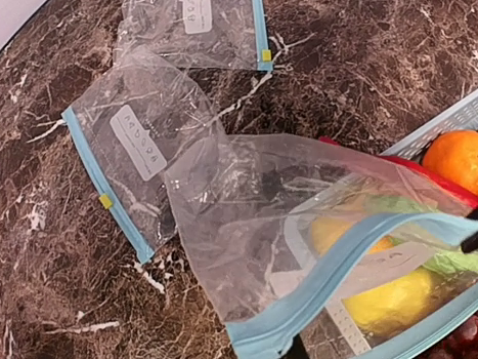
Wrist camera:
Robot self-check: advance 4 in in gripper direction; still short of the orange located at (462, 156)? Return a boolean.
True
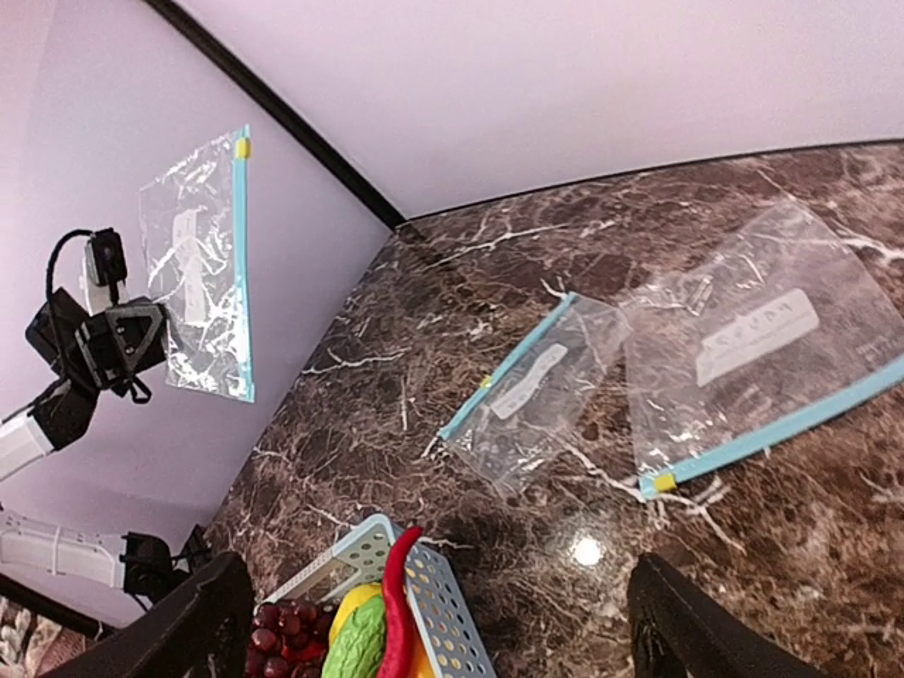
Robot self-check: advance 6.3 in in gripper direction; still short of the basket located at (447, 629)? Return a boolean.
False
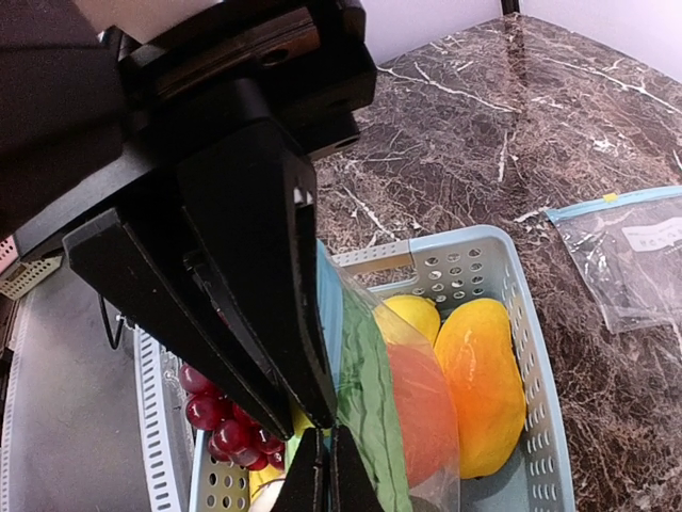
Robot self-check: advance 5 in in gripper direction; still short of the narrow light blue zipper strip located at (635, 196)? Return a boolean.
True
